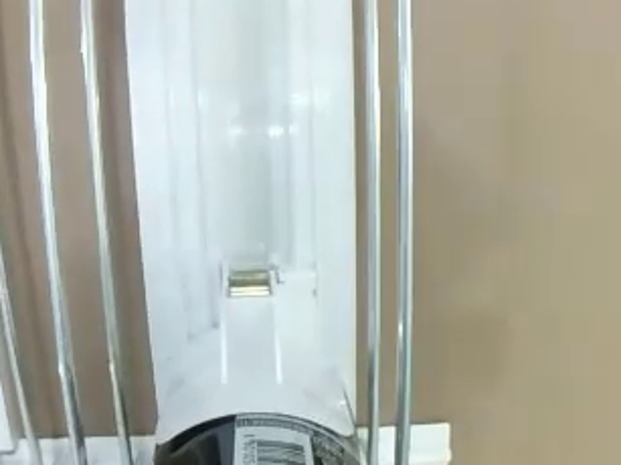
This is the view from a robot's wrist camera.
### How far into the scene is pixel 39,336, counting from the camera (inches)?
About 9 in.

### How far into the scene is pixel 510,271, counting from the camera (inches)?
About 9 in.

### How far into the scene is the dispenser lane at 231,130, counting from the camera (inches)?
About 8 in.

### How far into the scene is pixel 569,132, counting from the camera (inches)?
About 9 in.

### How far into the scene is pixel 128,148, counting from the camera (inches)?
About 8 in.

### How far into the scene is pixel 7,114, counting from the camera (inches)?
About 8 in.

